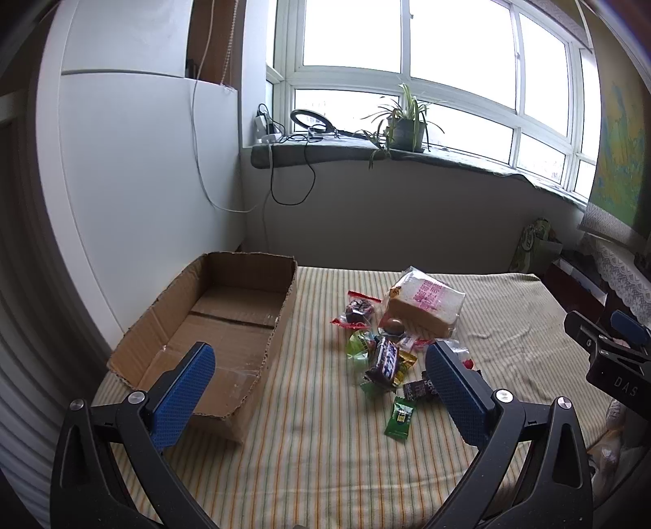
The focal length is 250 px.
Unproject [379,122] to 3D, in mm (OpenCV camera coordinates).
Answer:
(199, -501, 725)

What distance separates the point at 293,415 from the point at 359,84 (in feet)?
5.107

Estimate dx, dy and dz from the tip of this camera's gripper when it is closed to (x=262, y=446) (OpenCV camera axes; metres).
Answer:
(-0.056, 0.135, 0.063)

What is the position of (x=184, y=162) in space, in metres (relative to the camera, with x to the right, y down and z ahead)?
(-0.284, -0.224, 0.431)

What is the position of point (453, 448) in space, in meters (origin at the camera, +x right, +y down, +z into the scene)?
(0.138, 0.185, 0.183)

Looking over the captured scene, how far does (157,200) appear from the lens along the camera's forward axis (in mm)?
366

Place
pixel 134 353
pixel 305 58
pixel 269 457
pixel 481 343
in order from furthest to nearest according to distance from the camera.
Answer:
pixel 305 58, pixel 481 343, pixel 134 353, pixel 269 457

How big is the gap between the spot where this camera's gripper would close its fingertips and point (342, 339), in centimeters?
20.5

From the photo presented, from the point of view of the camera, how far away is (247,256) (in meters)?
0.383

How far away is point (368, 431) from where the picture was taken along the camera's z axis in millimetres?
213

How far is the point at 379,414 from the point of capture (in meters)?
0.229

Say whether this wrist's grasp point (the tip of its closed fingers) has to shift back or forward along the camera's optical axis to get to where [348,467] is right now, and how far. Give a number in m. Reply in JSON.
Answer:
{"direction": "forward", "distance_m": 0.048}

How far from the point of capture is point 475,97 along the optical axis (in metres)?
1.092

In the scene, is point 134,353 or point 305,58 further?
point 305,58

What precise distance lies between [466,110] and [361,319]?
161.5 centimetres

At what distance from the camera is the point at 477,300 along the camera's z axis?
1.283 feet

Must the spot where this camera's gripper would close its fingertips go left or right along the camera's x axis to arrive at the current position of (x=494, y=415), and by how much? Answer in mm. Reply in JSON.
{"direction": "right", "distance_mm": 55}

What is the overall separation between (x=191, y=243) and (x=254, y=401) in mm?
419

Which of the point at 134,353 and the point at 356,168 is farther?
the point at 356,168

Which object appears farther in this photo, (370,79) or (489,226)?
(370,79)

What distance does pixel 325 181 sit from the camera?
2.466ft

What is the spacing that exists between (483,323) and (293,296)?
31.2cm

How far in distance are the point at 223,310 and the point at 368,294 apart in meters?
0.232

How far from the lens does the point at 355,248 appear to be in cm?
86.0

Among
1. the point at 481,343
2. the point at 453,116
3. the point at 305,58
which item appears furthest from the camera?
the point at 453,116

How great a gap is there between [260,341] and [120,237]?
261mm

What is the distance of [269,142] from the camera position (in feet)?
2.399
